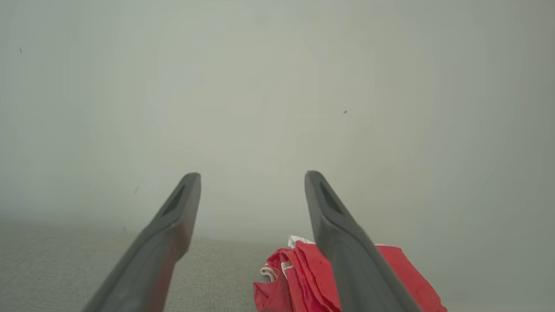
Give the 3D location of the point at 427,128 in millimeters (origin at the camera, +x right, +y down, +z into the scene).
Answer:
(296, -54, 536)

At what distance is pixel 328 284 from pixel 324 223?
198mm

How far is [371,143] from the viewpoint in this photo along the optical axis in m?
0.535

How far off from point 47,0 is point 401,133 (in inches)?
26.41

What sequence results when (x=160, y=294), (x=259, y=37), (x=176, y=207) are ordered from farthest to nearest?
(x=259, y=37)
(x=176, y=207)
(x=160, y=294)

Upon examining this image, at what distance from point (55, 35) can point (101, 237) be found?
0.352 meters

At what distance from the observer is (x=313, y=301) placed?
0.232 m

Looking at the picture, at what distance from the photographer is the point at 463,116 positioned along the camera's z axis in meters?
0.538

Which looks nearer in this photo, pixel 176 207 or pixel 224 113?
pixel 176 207

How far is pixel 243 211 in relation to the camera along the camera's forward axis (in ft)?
1.789

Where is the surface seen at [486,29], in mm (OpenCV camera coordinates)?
(383, -231, 499)

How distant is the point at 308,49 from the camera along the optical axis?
475mm

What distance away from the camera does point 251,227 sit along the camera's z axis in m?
0.557

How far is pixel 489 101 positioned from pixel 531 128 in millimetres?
126

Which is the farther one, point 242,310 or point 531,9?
point 531,9

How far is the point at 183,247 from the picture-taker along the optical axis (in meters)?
0.084

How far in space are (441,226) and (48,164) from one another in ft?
2.764

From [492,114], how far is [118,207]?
78.5 cm

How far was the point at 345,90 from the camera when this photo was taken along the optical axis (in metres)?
0.501

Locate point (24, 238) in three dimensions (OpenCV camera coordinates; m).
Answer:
(-0.344, 0.112, 0.319)

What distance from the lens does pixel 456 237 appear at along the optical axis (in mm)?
616

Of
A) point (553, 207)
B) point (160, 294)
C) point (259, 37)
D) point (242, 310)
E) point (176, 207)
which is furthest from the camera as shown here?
point (553, 207)
